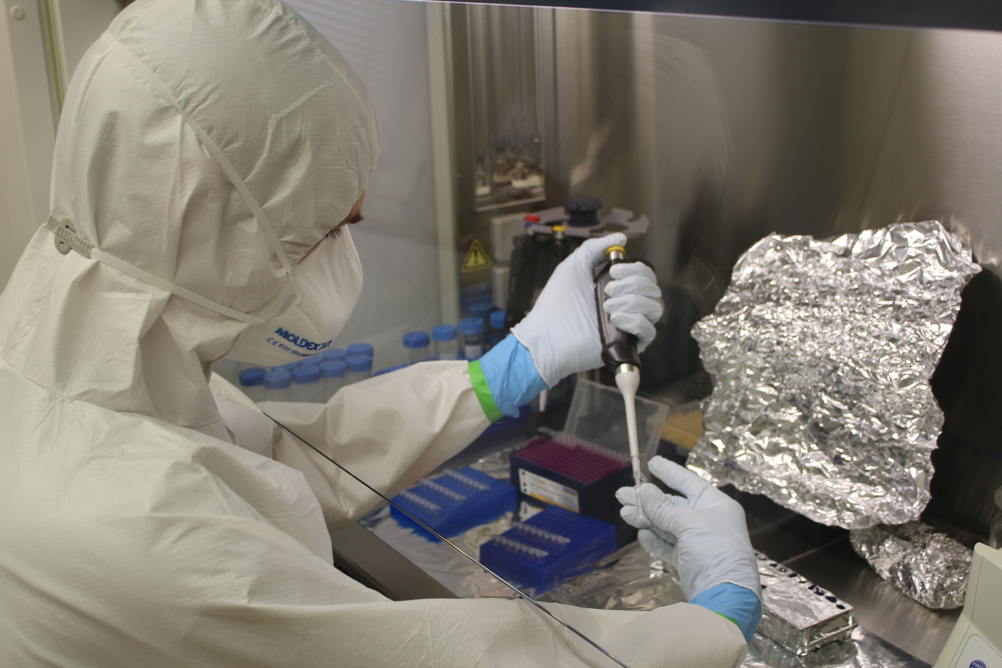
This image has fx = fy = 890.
spatial distance the blue nitrile glove @ (692, 531) to the crumpled aluminium foil @ (831, 371): 0.221 m
point (201, 203) camera range: 0.649 m
point (68, 206) distance from the white face mask @ (311, 309): 0.203 m
point (68, 206) range from camera: 0.660 m
the white face mask @ (311, 309) camera depth: 0.765 m
the blue nitrile glove @ (692, 531) depth value: 0.713 m
